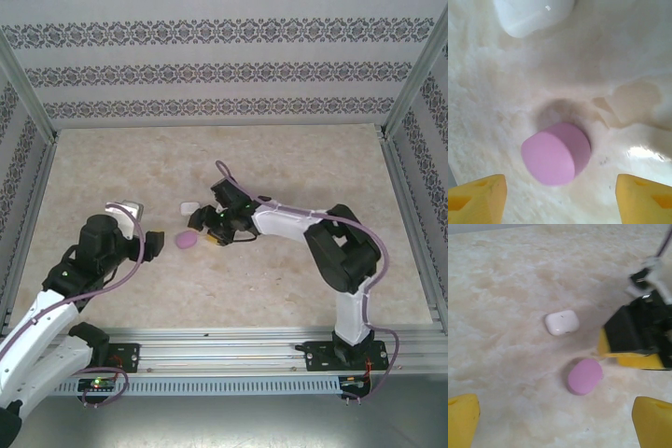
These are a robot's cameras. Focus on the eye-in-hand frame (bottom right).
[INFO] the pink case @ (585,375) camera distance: 27.7 cm
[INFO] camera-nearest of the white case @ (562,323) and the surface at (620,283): the white case @ (562,323)
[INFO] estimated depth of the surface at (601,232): 54.1 cm
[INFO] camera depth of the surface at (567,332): 32.8 cm
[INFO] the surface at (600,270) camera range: 44.5 cm
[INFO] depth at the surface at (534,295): 37.9 cm
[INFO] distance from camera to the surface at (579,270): 43.8 cm
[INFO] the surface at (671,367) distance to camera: 23.7 cm
